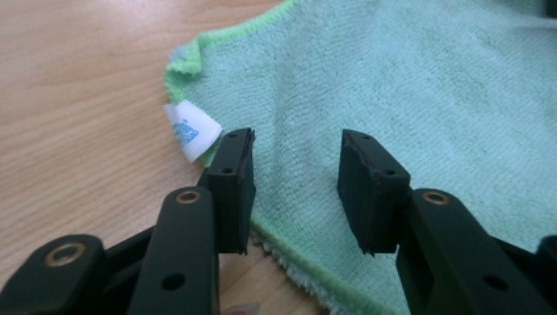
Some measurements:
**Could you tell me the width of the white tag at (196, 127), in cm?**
Roughly 1.3 centimeters.

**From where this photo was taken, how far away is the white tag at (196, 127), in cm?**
I'd estimate 9.8 centimeters.

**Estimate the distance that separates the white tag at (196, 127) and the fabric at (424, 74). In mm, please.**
108 millimeters

